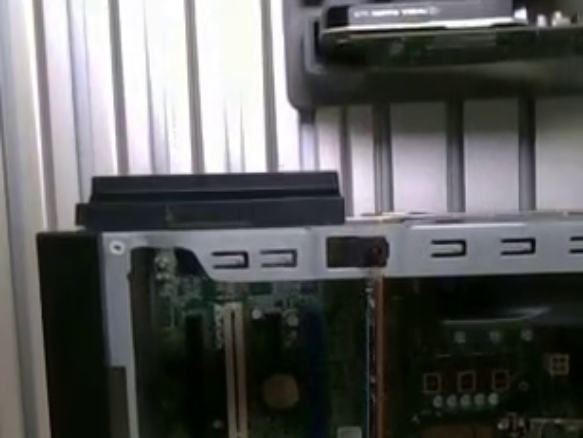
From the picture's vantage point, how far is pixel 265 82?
406 mm

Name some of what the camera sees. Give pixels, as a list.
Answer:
- ram (375, 404)

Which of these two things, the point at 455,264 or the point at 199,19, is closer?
the point at 455,264

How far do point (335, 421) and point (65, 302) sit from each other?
0.652 feet

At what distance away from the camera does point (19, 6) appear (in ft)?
1.333

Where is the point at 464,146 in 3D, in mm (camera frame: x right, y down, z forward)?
(94, -38, 406)

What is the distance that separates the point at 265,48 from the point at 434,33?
0.358 feet

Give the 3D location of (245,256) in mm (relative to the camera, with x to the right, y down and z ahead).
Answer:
(-14, 12, 235)

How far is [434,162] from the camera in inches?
15.99

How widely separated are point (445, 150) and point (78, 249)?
0.759 ft

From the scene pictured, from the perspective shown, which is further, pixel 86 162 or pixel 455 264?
pixel 86 162

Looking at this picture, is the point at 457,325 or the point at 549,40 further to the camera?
the point at 549,40

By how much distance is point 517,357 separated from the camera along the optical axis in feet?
1.283

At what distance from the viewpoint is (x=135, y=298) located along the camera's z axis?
9.89 inches

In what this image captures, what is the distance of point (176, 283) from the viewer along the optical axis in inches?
15.40

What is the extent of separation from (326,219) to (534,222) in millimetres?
67

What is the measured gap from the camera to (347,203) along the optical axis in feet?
1.328

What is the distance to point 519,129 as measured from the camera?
407 millimetres
